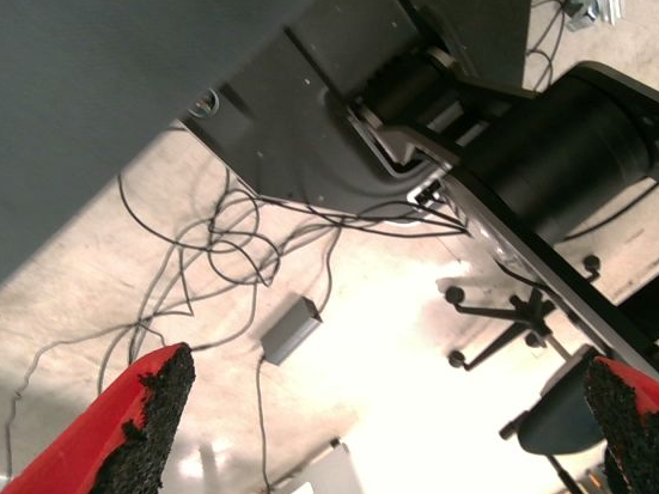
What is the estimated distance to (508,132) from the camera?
0.415m

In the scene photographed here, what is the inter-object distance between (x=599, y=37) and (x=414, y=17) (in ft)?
2.624

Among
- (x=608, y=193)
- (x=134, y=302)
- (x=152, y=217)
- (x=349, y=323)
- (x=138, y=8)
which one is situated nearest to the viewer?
(x=138, y=8)

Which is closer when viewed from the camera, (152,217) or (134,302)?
(152,217)

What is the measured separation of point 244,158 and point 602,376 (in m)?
0.750

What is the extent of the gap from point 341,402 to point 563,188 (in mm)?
1529

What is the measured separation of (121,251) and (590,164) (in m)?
1.010

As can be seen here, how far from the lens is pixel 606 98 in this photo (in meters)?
0.380

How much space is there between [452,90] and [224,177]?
0.569 m

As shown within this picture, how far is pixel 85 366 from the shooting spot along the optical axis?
4.129 feet

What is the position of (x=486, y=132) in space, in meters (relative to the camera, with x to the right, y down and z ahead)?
(0.149, -0.109, 0.438)

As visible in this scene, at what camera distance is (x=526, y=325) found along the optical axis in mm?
1570

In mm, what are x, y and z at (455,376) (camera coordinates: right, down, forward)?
(529, 544, 1925)

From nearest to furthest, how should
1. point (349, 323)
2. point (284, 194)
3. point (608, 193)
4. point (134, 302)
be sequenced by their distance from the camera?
point (608, 193) < point (284, 194) < point (134, 302) < point (349, 323)

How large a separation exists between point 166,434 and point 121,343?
4.255ft

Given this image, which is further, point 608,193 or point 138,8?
point 608,193

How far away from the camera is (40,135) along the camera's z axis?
13.4 centimetres

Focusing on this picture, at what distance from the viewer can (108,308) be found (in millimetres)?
1174

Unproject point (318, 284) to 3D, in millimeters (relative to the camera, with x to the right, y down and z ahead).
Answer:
(-30, 108, 1353)

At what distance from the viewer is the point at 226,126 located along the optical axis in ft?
2.481

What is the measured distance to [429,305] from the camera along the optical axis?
158.3 cm

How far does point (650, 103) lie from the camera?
351mm

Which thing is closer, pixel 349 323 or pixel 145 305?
pixel 145 305
